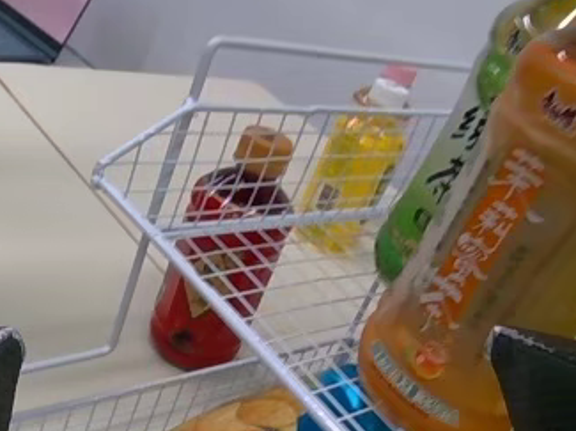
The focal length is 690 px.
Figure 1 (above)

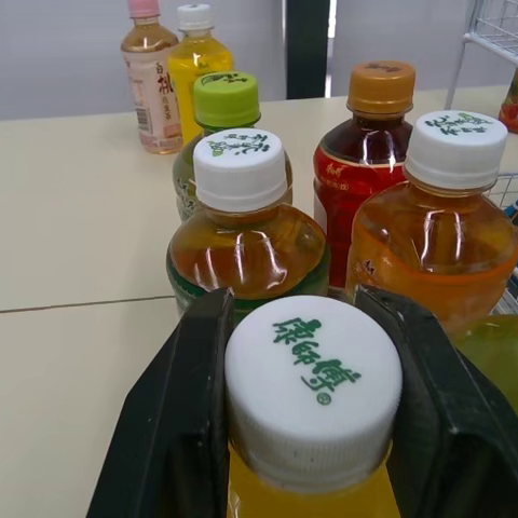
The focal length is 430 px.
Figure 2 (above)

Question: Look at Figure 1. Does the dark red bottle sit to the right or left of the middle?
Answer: Left.

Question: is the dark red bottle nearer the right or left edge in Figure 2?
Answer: Right.

